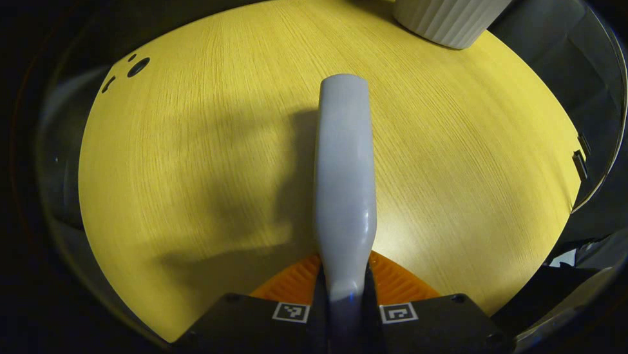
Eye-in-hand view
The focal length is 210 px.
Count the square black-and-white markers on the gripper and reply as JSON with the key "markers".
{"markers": 2}
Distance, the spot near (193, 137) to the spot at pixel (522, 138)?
46.4 centimeters.
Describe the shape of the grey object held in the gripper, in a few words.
Long and narrow, with a rounded end
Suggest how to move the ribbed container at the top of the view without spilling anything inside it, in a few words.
Keep it upright and move slowly
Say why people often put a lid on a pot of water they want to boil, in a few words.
It traps heat, so it boils faster
